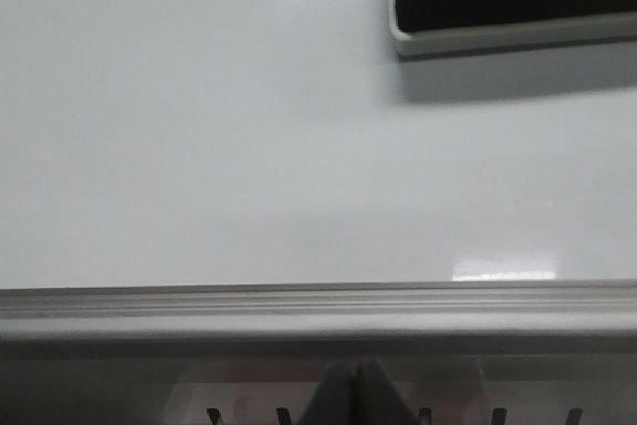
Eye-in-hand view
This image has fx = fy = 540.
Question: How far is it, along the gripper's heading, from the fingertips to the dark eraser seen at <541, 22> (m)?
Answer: 0.108 m ahead.

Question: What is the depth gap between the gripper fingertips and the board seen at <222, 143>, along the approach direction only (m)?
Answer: 0.119 m or so.

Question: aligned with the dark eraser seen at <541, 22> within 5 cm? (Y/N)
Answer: N

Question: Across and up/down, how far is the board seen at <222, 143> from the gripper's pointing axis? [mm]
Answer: The gripper should go 53 mm left and 37 mm up.

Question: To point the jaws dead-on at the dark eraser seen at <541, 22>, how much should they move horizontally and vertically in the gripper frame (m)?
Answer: Move 0.065 m right and 0.080 m up.

